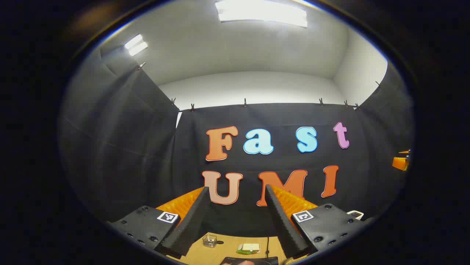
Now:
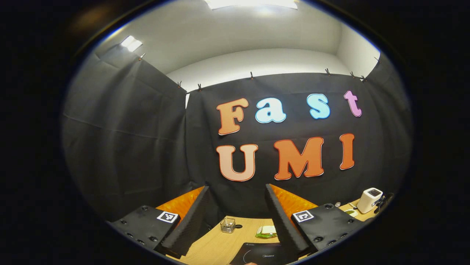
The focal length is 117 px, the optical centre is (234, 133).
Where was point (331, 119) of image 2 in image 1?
[318, 152]
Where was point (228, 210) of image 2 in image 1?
[210, 229]
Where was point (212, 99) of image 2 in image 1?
[203, 122]
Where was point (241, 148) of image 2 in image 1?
[227, 175]
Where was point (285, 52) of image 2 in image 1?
[282, 76]
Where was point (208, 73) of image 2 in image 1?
[203, 92]
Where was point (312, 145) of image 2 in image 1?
[295, 177]
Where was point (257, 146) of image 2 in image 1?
[242, 175]
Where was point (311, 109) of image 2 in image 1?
[299, 142]
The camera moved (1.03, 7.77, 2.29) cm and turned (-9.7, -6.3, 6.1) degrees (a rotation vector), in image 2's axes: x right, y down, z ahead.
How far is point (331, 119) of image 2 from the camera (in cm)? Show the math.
Match in image 1: (318, 152)
Lens distortion: too large to triangulate
Depth by eye ≈ 55.8 cm
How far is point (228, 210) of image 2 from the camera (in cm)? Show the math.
Match in image 1: (210, 229)
Lens distortion: too large to triangulate
Depth by eye ≈ 72.1 cm
